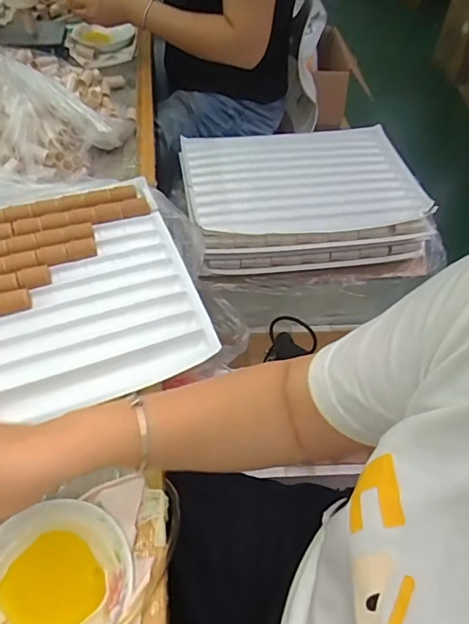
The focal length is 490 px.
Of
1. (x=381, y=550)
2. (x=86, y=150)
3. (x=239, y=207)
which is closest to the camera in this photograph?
(x=381, y=550)

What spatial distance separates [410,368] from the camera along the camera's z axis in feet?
0.902

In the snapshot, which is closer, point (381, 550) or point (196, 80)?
point (381, 550)

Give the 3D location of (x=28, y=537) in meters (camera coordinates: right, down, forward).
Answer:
(-0.183, 0.201, 0.431)

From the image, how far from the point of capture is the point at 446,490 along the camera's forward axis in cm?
23.8

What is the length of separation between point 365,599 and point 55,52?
1122mm

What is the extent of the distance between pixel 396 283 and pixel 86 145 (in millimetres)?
628

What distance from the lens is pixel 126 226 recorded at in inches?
24.75

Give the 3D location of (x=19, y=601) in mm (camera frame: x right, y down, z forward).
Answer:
(-173, 233, 390)

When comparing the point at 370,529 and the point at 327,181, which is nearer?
the point at 370,529

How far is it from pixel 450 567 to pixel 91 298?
436 mm

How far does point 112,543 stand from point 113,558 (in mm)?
12

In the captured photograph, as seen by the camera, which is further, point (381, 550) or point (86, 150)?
point (86, 150)

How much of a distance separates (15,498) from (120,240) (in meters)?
0.351

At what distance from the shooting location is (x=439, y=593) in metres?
0.232

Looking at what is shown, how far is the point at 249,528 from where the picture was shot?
1.871 feet

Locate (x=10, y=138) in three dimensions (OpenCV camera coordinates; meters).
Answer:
(-0.339, -0.264, 0.729)

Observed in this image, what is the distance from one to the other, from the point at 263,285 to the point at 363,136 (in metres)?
0.437

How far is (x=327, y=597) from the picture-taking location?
1.160 feet

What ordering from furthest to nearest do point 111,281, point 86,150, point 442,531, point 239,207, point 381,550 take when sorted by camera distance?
point 239,207, point 86,150, point 111,281, point 381,550, point 442,531

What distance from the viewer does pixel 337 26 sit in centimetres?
195.3

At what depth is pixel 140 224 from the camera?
633 millimetres

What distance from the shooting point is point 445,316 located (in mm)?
260
